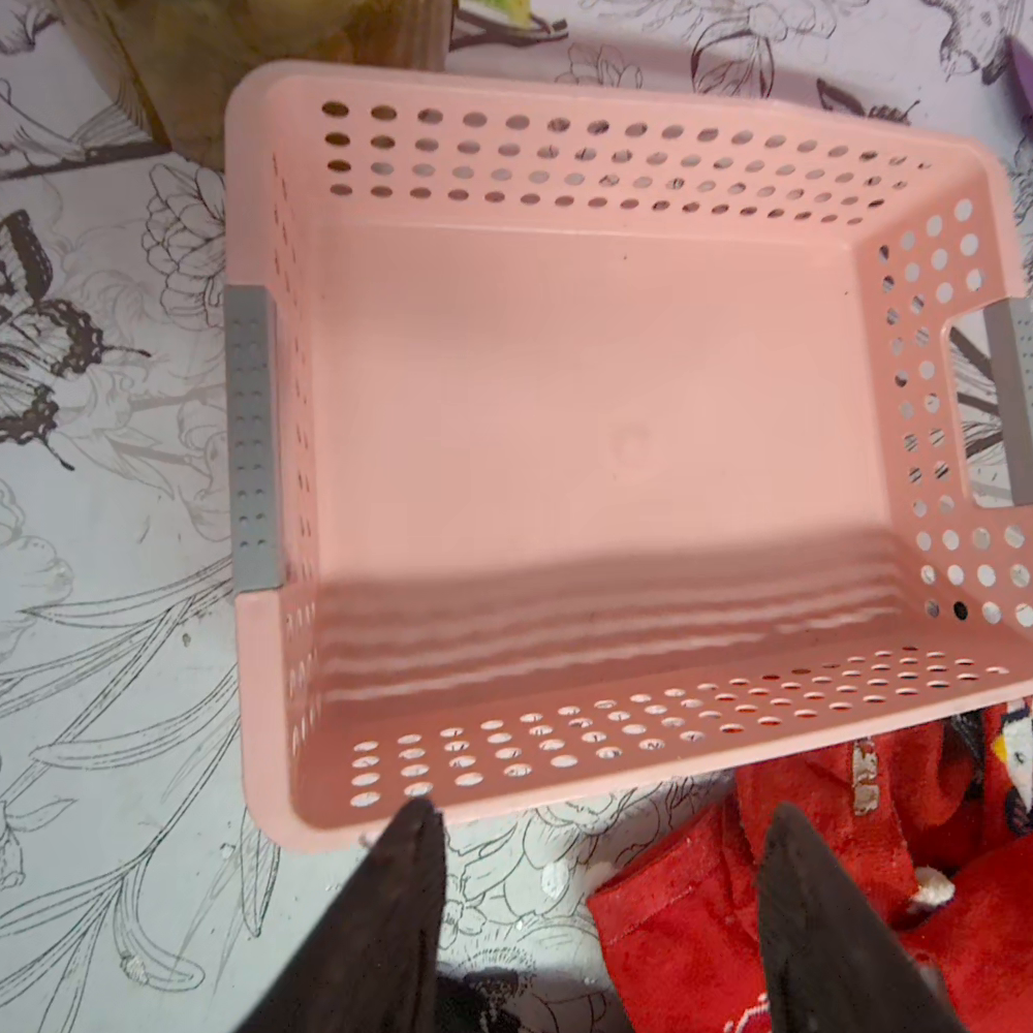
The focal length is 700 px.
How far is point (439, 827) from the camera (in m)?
0.091
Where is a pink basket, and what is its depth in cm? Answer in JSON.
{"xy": [615, 540], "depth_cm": 30.2}
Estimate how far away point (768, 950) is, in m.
0.089
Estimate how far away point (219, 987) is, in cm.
24.1
